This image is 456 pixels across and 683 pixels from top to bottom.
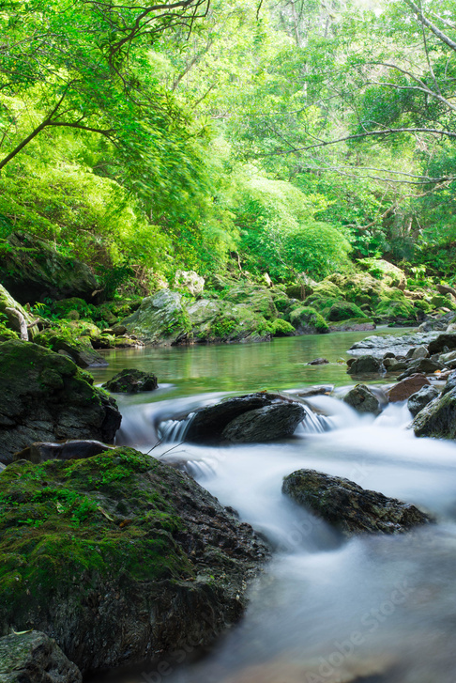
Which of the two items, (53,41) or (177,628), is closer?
(177,628)

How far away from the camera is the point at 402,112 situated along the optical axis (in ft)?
51.3

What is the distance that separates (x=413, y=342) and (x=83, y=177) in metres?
10.8

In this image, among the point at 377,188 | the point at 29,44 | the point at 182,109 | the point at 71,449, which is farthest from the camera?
the point at 377,188

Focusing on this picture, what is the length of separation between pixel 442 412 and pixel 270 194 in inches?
880

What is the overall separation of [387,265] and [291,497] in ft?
96.3

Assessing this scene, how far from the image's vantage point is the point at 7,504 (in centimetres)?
287

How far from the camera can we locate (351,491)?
3843mm

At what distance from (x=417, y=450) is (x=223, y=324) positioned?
15.0 m

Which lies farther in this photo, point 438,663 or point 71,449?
point 71,449

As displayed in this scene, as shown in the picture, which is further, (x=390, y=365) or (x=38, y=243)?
(x=38, y=243)

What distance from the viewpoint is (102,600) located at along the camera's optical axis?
2.31 meters

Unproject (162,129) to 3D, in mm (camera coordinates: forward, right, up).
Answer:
(8556, -1075, 3505)

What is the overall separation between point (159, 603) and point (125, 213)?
45.4ft

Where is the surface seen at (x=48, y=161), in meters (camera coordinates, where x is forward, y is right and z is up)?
(14.19, -4.91, 4.92)

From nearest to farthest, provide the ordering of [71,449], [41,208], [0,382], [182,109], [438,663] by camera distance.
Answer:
[438,663] → [71,449] → [0,382] → [182,109] → [41,208]

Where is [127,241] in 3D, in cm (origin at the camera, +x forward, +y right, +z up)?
(1473, -288, 284)

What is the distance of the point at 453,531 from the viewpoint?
3781 mm

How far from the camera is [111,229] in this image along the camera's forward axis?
16582mm

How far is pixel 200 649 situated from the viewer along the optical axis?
2482 millimetres

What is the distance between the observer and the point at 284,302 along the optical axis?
24.8 m

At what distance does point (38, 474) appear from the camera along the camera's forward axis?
3.29 metres

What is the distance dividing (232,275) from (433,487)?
76.6 ft
